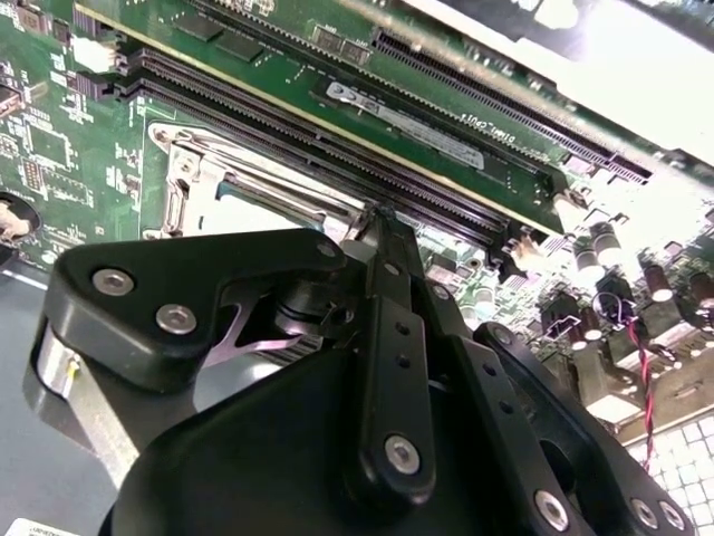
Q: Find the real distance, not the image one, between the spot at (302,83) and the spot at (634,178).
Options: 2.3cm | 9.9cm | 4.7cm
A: 9.9cm
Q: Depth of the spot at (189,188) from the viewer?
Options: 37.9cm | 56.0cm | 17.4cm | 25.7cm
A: 17.4cm
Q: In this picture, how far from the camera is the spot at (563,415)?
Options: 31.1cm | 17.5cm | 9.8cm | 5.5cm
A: 9.8cm
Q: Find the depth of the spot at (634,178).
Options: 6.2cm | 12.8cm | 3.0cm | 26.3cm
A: 12.8cm
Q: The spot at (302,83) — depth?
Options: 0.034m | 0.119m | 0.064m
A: 0.119m
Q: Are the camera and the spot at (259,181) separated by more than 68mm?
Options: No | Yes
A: Yes
